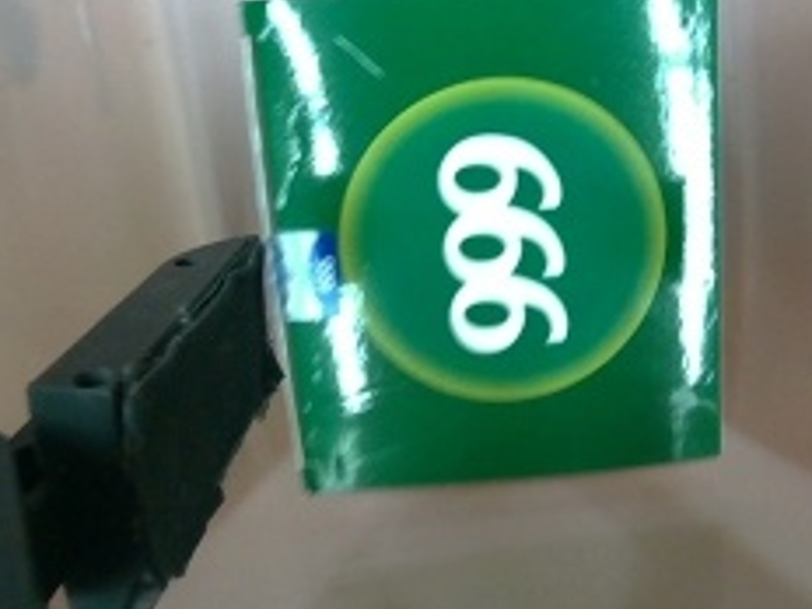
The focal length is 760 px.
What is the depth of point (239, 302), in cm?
8.9
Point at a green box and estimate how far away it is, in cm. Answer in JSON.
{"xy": [491, 113], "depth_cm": 8.4}
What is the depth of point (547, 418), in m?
0.092
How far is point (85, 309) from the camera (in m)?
0.205
